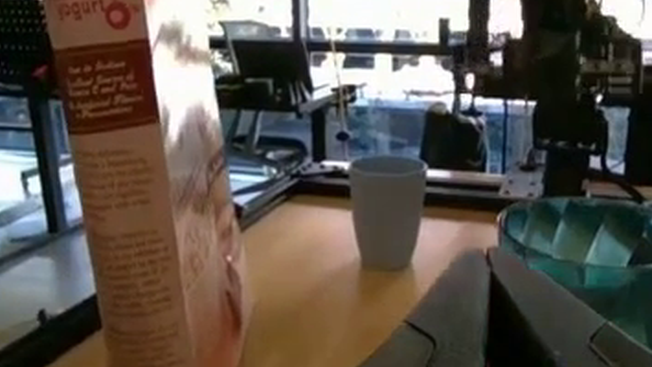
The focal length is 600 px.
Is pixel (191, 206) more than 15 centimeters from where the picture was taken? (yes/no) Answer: Yes
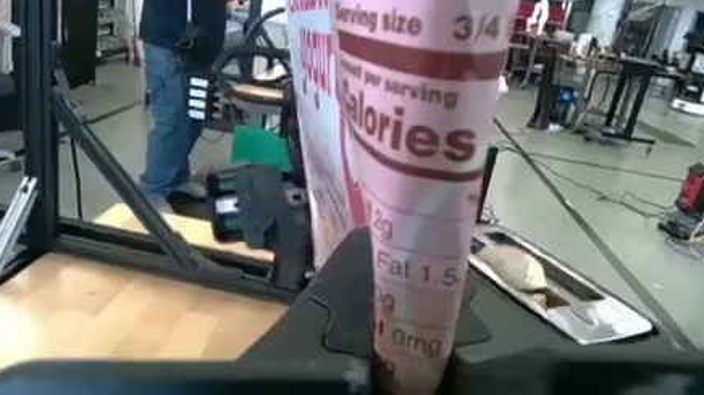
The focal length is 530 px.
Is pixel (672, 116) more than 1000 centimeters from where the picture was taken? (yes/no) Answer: No
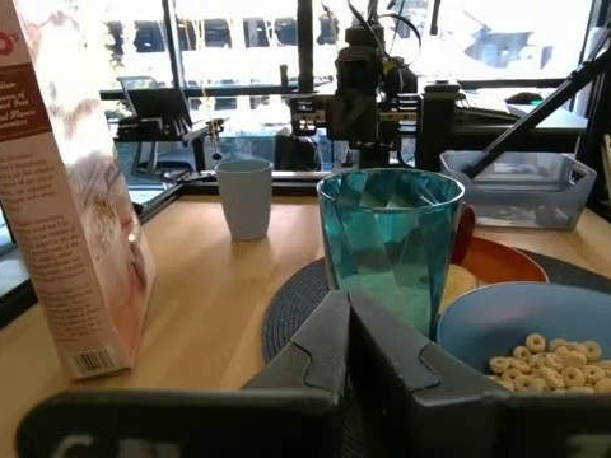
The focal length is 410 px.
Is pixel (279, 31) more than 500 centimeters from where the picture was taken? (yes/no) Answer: No
